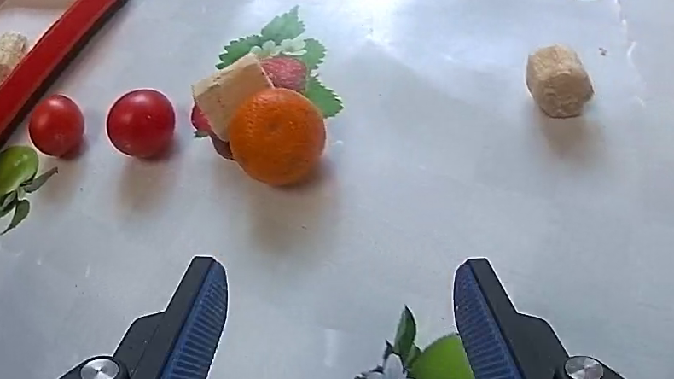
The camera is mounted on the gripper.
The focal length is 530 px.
<question>If you widened the canvas to add room next to the dark round fruit at x=141, y=125 on the side away from the orange at x=278, y=133, which edge would you extend, left or right? Format: JSON</question>
<answer>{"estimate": "left"}</answer>
<question>In a swap of the dark round fruit at x=141, y=125 and the orange at x=278, y=133, is the orange at x=278, y=133's trip across the image toward the left or right? Format: JSON</question>
<answer>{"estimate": "left"}</answer>
